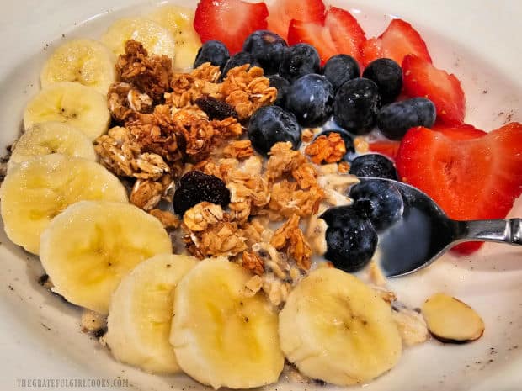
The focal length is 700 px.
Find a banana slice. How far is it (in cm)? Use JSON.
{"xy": [98, 250], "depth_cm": 15.9}
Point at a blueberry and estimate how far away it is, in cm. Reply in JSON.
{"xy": [348, 238], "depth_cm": 16.7}
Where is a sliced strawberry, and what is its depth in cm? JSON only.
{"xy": [330, 34], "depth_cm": 21.7}
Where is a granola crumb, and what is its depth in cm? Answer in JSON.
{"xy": [145, 70], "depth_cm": 19.3}
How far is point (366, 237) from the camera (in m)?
0.168
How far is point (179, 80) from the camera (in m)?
0.197
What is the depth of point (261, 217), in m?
0.178
